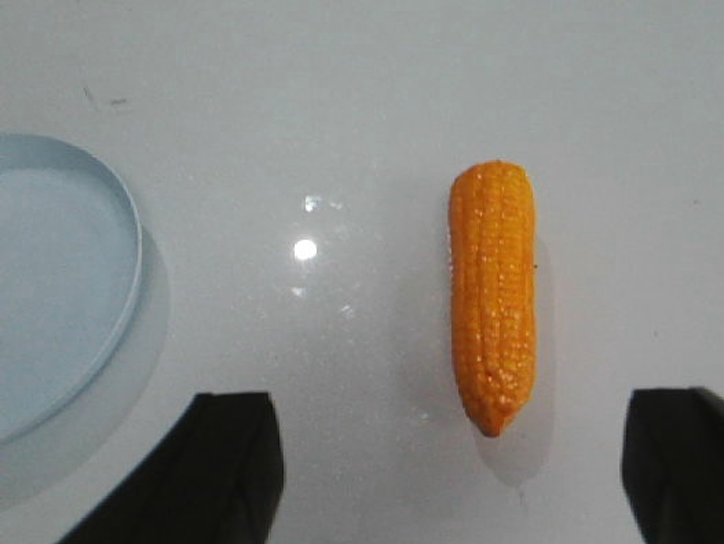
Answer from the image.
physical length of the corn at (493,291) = 135mm
